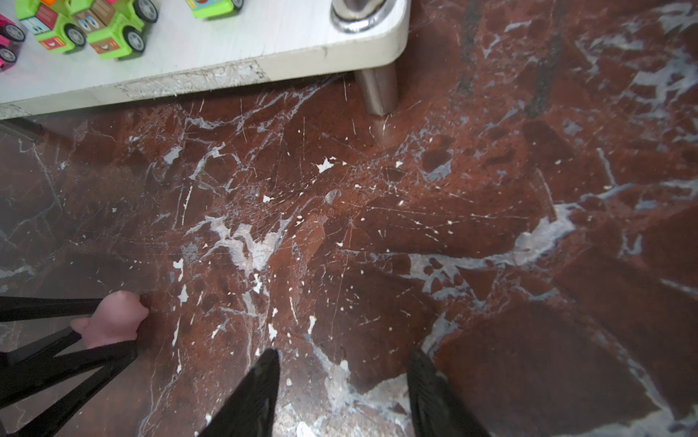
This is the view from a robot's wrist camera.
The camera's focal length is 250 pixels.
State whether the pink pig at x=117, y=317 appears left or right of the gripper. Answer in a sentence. With the gripper as reference, the pink pig at x=117, y=317 sits to the left.
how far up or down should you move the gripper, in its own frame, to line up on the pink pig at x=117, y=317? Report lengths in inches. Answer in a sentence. The up/down offset of the pink pig at x=117, y=317 from the tool axis, in the gripper's own frame, is 2.0 in down.
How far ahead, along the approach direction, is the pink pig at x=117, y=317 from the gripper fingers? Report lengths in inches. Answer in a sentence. The axial distance from the jaws to the pink pig at x=117, y=317 is 2.7 in.
